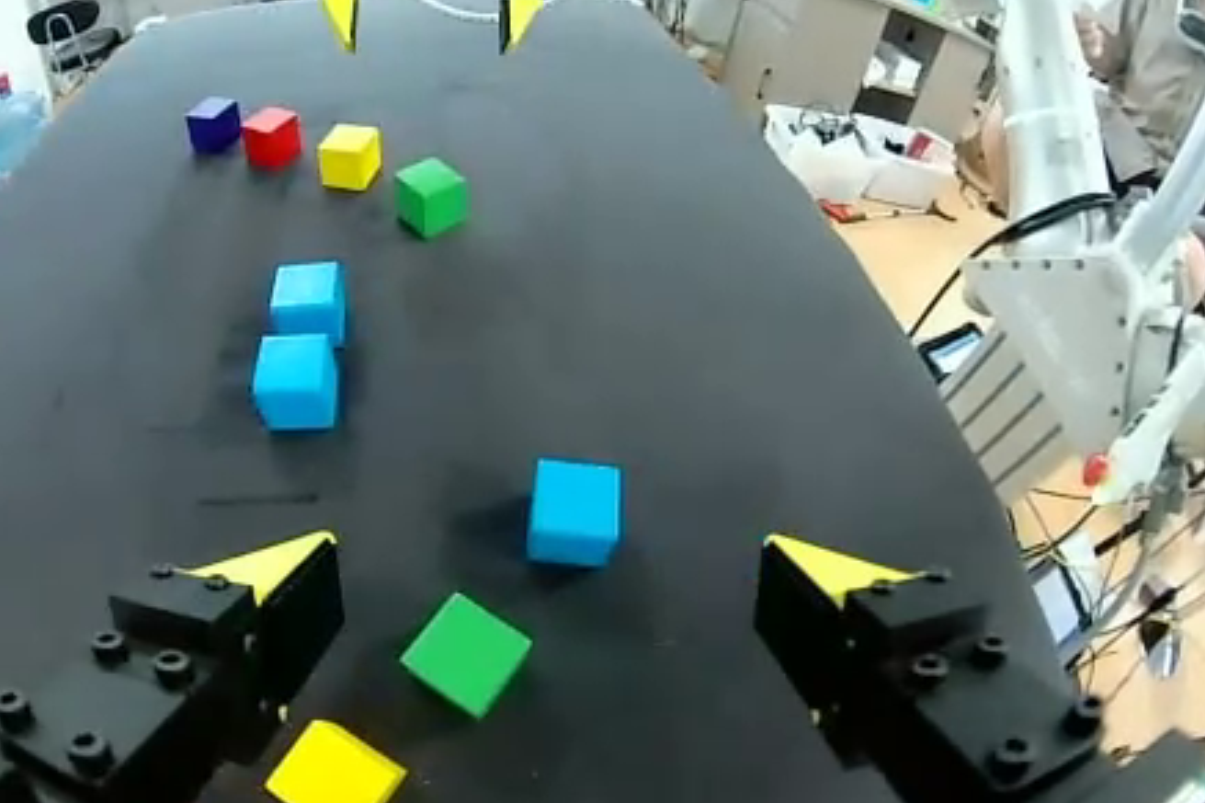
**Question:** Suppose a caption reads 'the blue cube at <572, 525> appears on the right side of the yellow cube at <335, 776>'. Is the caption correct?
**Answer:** Yes.

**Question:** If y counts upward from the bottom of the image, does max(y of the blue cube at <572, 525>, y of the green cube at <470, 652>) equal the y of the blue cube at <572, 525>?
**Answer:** Yes.

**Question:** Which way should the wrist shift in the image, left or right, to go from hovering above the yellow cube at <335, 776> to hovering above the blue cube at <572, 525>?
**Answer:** Right.

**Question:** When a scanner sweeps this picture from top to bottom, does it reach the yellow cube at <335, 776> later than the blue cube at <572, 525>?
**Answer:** Yes.

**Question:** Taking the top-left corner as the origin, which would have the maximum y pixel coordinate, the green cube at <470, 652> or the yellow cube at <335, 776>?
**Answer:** The yellow cube.

